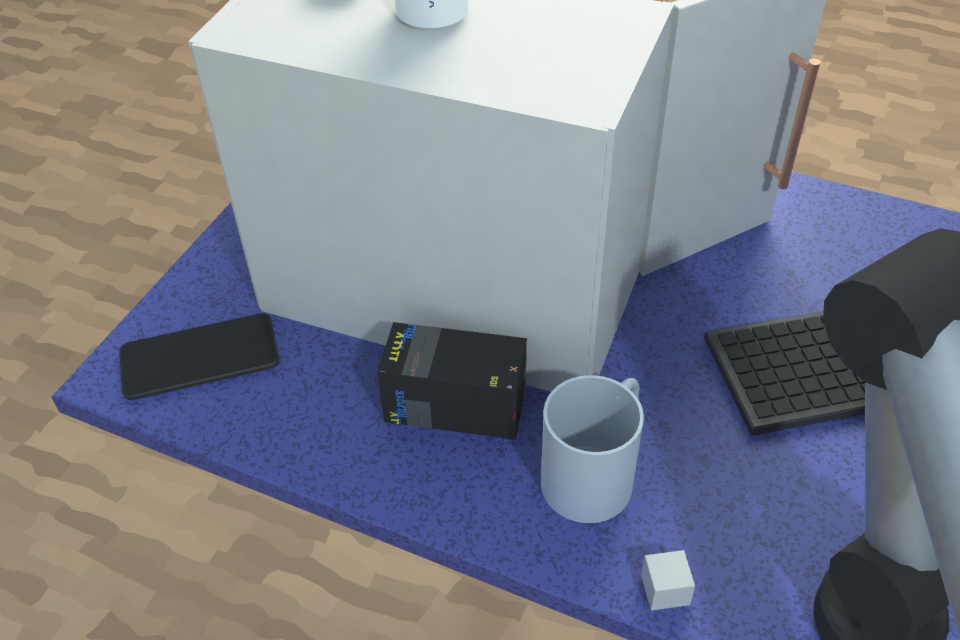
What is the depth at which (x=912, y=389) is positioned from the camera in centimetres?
61.8

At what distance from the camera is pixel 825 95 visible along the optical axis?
2756 millimetres

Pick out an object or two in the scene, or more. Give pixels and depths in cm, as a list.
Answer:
- block (667,580): 85.1 cm
- mug (591,428): 96.0 cm

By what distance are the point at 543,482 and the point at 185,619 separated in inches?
42.16

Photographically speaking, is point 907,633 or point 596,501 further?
point 596,501

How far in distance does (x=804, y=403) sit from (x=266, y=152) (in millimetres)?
567

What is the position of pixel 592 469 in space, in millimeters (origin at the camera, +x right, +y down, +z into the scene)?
(96, 127, 865)

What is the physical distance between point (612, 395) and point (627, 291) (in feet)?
0.683

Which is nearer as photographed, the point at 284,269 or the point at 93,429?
the point at 284,269

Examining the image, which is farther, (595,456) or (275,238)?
(275,238)

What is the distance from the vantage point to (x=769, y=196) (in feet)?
3.808

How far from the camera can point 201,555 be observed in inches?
72.76

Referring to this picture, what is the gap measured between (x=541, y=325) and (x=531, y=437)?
0.114 m

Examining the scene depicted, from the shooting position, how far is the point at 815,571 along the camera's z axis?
0.891 m

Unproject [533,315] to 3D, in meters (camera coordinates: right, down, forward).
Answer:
(0.050, -0.004, 0.959)

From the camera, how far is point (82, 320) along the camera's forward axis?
2.250 meters

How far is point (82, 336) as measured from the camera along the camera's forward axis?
221.8 cm

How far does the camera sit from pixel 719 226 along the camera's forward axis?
1149 mm
